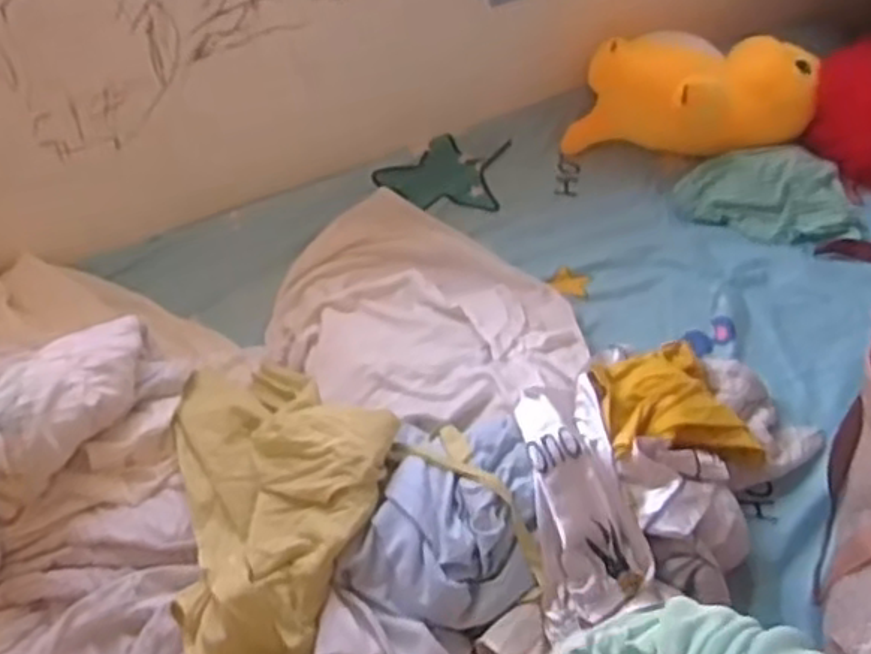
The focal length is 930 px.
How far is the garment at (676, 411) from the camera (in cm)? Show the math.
Edge pixels: (592, 365), (764, 462)
Physical size ≈ 22.3 cm
Size in the image = sqrt((764 - 592)^2 + (462 - 365)^2) = 197 px
Distance = focal length * physical size / size in the image = 930 * 22.3 / 197 = 105.3 cm
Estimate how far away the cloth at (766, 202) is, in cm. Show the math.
Edge pixels: (673, 206), (859, 208)
Physical size ≈ 24.7 cm
Size in the image = sqrt((859 - 673)^2 + (208 - 206)^2) = 186 px
Distance = focal length * physical size / size in the image = 930 * 24.7 / 186 = 123.5 cm
